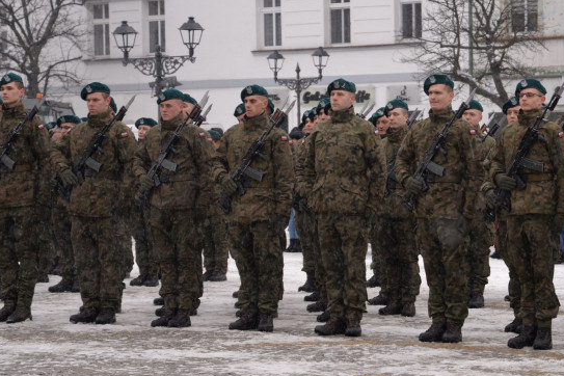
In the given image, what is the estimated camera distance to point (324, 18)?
44.8m

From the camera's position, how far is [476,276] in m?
15.5

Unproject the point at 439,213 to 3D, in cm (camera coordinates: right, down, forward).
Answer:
(127, 21, 1228)

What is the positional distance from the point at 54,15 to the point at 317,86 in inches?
365

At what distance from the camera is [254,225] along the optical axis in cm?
1321

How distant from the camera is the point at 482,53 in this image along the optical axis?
39.2m

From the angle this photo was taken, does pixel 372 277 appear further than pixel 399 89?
No

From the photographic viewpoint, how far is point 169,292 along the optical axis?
45.2 ft

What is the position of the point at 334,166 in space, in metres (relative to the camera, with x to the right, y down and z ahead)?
(0.45, -0.18, 12.90)

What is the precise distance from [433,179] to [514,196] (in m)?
0.78

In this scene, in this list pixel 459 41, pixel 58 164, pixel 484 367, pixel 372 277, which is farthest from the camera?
pixel 459 41

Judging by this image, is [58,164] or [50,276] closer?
[58,164]

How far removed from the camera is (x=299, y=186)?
16121mm

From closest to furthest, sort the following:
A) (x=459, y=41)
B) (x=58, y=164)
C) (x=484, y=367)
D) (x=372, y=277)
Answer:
(x=484, y=367)
(x=58, y=164)
(x=372, y=277)
(x=459, y=41)

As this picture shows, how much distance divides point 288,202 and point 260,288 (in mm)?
783

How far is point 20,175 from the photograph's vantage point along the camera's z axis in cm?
1395

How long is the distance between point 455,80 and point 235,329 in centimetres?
2463

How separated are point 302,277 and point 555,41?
23.0 metres

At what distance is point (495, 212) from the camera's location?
12244 millimetres

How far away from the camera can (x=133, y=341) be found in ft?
41.1

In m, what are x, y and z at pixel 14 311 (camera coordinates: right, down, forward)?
(-2.42, 1.11, 14.04)

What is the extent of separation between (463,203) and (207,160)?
8.97 feet

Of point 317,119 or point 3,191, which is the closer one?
point 3,191
